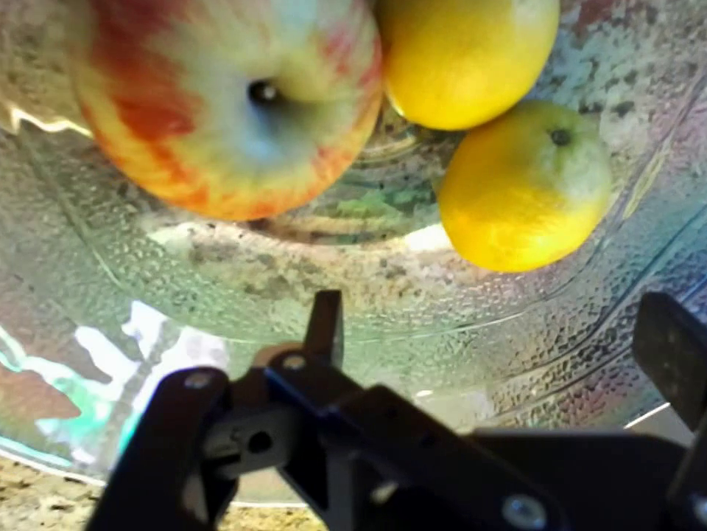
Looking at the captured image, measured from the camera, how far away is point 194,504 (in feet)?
0.276

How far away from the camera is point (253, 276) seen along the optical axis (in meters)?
0.268

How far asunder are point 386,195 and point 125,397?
7.10 inches

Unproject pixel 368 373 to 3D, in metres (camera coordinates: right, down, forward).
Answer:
(0.009, 0.064, 0.321)

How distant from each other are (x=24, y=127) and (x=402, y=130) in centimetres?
14.4

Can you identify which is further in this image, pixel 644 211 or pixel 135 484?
pixel 644 211

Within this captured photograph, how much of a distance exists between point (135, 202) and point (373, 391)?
0.574ft

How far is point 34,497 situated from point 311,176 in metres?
0.327

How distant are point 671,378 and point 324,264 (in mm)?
167

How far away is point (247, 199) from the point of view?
6.00 inches

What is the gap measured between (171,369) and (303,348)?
198 millimetres

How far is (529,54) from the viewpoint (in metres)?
0.159

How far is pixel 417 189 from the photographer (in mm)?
248

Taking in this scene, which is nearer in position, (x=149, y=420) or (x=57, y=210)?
(x=149, y=420)

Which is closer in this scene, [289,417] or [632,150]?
[289,417]

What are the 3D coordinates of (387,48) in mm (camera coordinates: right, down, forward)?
(11, -66, 165)

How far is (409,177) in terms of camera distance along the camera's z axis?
0.243 meters

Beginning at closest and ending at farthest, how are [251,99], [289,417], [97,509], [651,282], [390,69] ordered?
[97,509], [289,417], [251,99], [390,69], [651,282]

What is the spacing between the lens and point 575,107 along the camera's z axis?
0.230m

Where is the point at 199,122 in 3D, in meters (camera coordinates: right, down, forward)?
(-0.037, -0.035, 0.135)

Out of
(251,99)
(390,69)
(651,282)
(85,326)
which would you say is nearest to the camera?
(251,99)

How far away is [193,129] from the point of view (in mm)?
136

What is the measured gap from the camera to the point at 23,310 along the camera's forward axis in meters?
0.262
